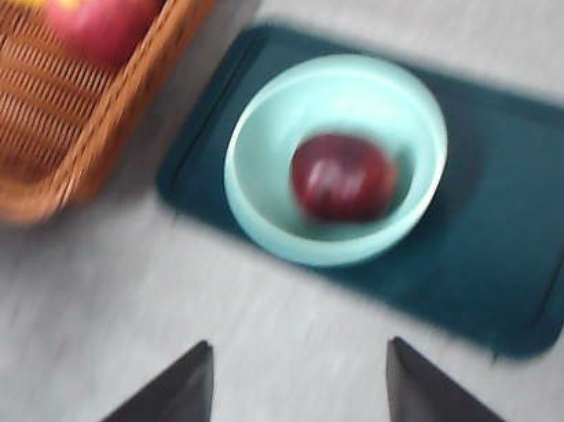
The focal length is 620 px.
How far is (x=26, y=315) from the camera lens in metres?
0.410

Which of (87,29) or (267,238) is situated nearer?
(267,238)

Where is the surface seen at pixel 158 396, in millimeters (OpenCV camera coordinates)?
(-19, 29, 98)

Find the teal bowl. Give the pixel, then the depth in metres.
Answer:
(259,193), 0.361 metres

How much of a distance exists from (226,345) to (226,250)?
60 mm

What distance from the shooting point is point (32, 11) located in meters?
0.482

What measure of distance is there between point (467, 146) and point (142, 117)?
8.86 inches

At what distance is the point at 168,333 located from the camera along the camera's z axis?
38.3 cm

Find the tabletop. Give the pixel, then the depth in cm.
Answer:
(11, 337), 40.6 cm

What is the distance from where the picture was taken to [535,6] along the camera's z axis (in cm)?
40.5

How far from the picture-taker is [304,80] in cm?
37.1

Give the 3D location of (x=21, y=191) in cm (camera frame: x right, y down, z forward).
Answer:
(-15.5, -1.1, 37.5)

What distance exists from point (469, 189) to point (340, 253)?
0.102m

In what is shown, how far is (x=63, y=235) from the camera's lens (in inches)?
16.74

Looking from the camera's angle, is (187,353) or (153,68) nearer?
(187,353)

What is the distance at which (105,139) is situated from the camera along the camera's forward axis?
37.5 centimetres

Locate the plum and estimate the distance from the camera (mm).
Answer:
(341, 178), 332 mm

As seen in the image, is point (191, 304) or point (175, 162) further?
point (175, 162)

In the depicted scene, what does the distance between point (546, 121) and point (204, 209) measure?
0.220 metres

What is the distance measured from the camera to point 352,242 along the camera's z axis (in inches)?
12.58
